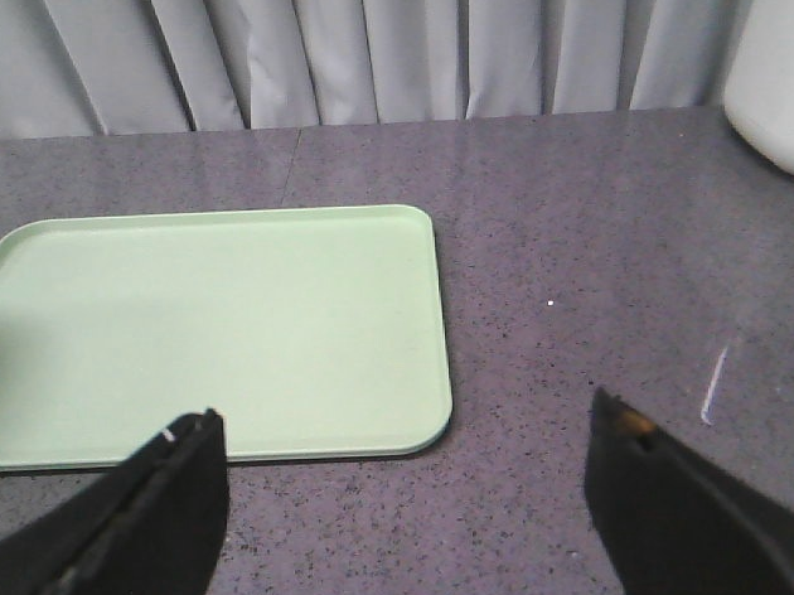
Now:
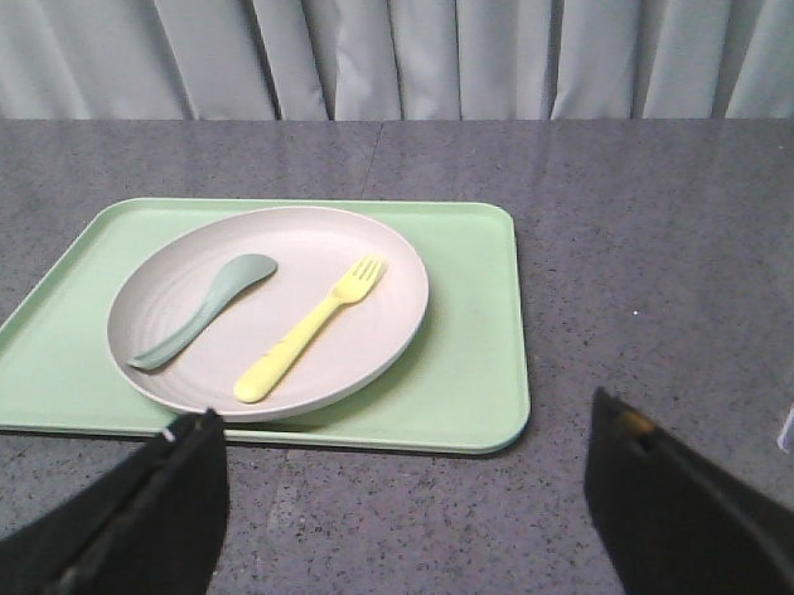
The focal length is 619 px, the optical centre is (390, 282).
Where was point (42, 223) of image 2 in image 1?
out of view
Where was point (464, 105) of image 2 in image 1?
[381, 108]
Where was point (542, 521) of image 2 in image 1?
[468, 514]
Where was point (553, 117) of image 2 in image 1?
[468, 117]
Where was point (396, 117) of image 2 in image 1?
[314, 123]
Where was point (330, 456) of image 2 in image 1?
[255, 472]
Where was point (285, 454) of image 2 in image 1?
hidden
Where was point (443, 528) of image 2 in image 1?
[371, 532]
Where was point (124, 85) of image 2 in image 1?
[25, 103]
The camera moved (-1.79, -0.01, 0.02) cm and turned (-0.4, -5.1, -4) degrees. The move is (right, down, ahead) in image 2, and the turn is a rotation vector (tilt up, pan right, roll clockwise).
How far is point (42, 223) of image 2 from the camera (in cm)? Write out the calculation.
Match in image 1: out of view, so can't triangulate
Estimated depth ≈ 59.7 cm
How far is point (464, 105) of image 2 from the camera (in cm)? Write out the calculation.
Match in image 1: (381, 108)
Lens distortion: small
With the camera's turn undone = (381, 108) rotated by (0.4, 5.1, 4) degrees = (449, 104)
Parallax in x = 449 - 464 = -15 px
Pixels from centre = 449 - 390 = 59 px
Depth = (focal length × move right - pixels from centre × move ahead) / parallax = (619 × (-1.79) - 59 × 0.02) / (-15) = (-1108.01 - 1.18) / (-15) = -1109.19 / (-15) = 73.9 cm
